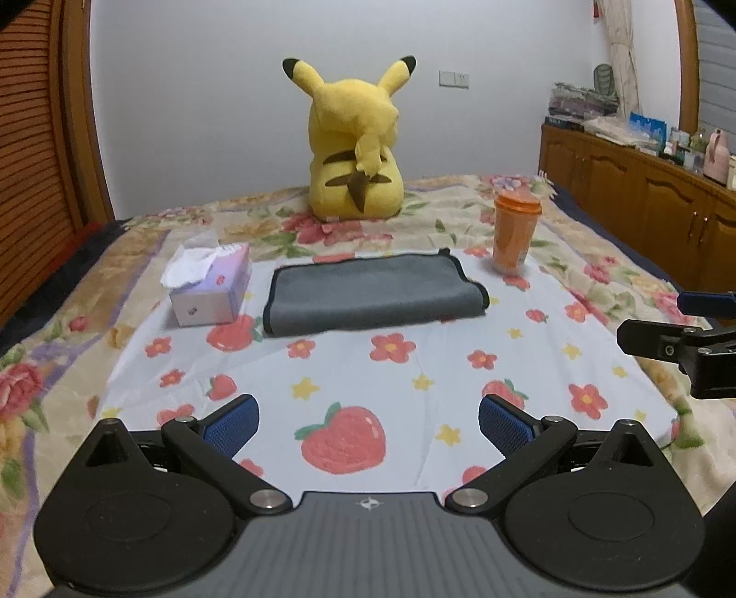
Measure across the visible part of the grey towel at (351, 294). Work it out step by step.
Actual size ≈ 30.1 cm
Opposite edges: (265, 304), (476, 281)
Apparent size = sqrt((476 - 265)^2 + (304 - 281)^2) = 212 px
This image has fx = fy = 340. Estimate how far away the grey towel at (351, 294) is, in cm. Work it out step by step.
Depth = focal length * actual size / apparent size = 340 * 30.1 / 212 = 48.3 cm
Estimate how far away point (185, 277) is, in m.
0.427
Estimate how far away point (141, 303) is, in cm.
51.9
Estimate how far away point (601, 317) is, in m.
0.471
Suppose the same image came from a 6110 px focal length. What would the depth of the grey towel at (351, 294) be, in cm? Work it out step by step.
Depth = focal length * actual size / apparent size = 6110 * 30.1 / 212 = 867.5 cm
